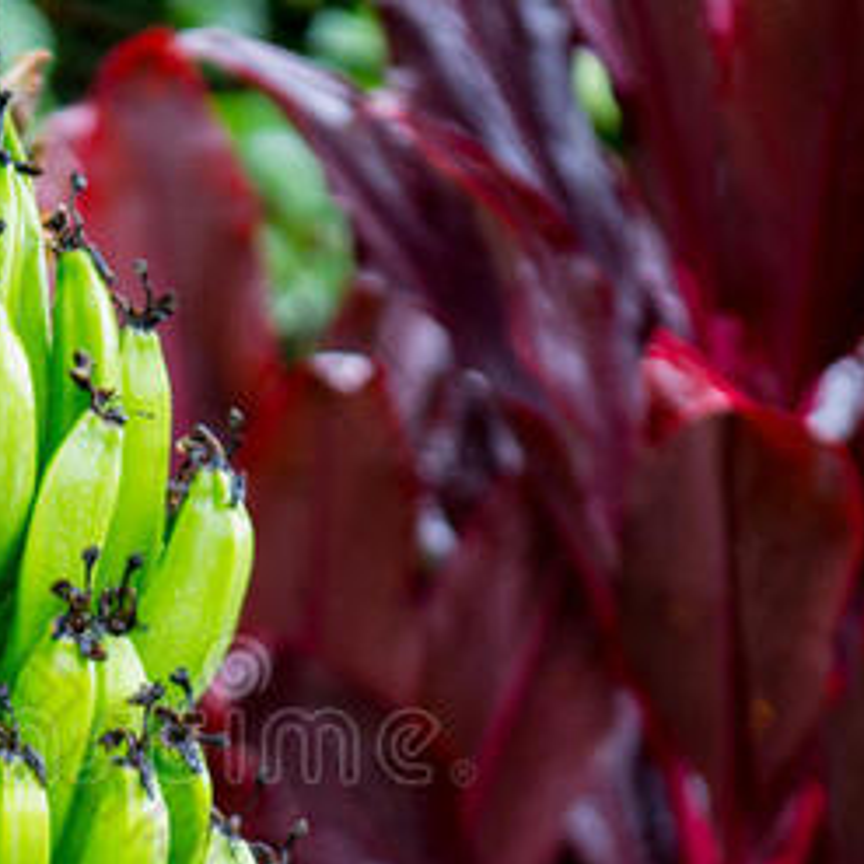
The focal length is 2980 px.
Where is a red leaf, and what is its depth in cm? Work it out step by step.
Location: (739, 592)
Edges: (729, 827), (746, 407)
Size in pixels = √((746 − 729)² + (827 − 407)²) = 420 px
True size ≈ 18.1 cm
Depth = focal length × true size / size in pixels = 2980 × 18.1 / 420 = 128.4 cm
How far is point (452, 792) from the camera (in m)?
1.393
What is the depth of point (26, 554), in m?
0.926
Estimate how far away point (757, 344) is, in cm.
138.8
